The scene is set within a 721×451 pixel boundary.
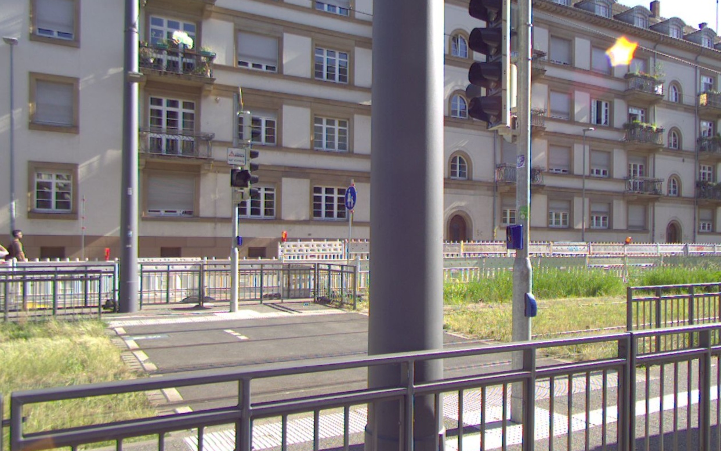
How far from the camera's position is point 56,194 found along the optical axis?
2632 cm

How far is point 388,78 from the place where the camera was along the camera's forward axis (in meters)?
2.49

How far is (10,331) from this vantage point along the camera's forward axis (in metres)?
8.82

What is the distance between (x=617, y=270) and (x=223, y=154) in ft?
49.3

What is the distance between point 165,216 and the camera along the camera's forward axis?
935 inches

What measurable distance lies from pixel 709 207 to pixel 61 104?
42.3m

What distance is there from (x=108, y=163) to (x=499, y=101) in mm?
21459

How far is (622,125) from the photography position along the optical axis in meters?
36.9

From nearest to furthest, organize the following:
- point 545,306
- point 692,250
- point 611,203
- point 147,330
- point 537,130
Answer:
1. point 147,330
2. point 545,306
3. point 692,250
4. point 537,130
5. point 611,203

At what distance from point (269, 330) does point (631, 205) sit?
34735mm

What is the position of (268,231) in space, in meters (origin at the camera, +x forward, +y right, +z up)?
(25.75, -4.11, -0.29)

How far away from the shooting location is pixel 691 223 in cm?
4041

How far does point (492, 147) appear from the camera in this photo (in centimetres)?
3171

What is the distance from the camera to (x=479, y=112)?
15.4ft

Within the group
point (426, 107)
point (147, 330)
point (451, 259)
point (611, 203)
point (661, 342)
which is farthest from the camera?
point (611, 203)

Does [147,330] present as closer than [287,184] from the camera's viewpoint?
Yes

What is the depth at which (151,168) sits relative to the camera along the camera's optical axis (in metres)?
23.5

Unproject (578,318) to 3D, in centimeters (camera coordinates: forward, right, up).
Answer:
(1062, 413, -169)

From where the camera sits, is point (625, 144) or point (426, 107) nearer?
point (426, 107)

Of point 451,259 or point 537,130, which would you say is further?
point 537,130

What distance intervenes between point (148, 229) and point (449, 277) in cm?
1386

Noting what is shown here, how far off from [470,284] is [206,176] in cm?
1372

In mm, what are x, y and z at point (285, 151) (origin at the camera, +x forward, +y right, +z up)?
(26151, -3400, 3210)
